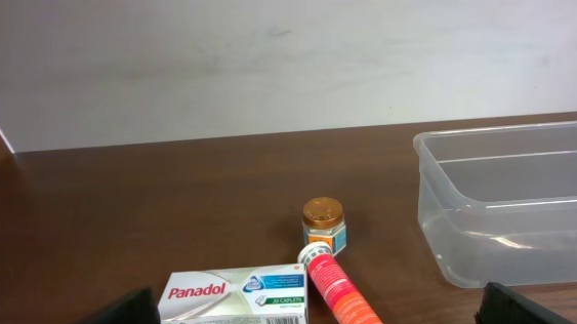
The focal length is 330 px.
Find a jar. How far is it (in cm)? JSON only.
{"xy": [324, 225], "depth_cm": 31.7}
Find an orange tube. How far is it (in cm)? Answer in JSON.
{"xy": [335, 285], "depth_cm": 27.1}
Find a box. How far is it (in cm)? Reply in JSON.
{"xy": [244, 300], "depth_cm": 26.6}
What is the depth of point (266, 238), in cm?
37.2
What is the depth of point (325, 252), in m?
0.307
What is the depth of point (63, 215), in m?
0.438
